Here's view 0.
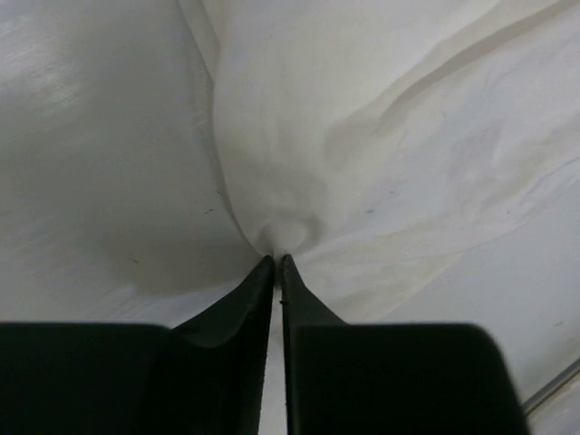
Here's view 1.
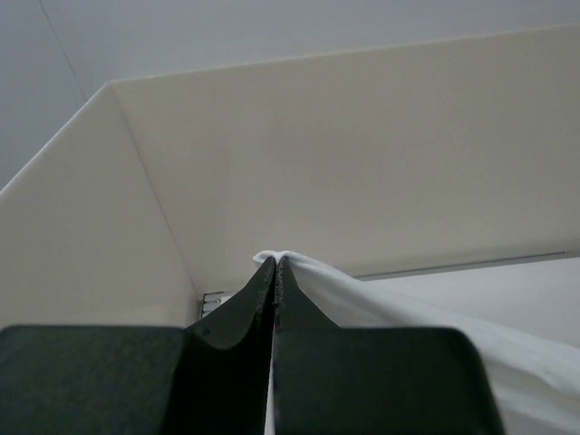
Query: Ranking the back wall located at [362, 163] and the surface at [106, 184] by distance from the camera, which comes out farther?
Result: The farther one is the back wall located at [362, 163].
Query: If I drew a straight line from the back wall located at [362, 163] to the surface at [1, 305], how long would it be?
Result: I get 0.587 metres.
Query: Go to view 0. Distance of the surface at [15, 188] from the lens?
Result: Close to 0.104 metres.
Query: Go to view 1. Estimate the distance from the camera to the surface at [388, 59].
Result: Looks like 0.573 metres.
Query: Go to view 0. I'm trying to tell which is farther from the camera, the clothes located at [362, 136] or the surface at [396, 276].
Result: That would be the surface at [396, 276].
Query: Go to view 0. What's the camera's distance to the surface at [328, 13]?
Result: Depth: 0.114 metres.
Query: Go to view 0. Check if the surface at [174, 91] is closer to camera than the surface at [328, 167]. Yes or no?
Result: yes
